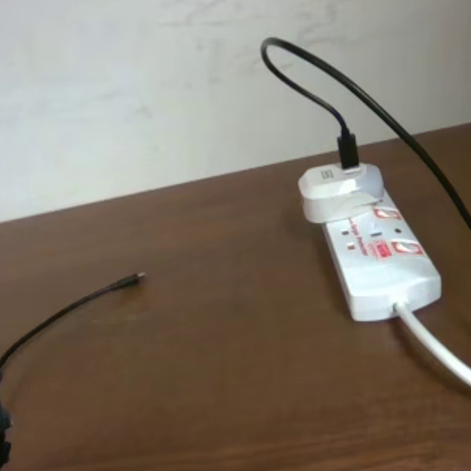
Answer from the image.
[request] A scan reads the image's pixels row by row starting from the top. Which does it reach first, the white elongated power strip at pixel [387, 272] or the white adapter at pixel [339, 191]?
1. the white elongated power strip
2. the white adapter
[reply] 2
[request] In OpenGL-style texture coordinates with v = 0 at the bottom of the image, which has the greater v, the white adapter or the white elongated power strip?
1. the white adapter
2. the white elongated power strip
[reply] 1
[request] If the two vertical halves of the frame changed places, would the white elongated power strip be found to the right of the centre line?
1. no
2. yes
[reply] 1
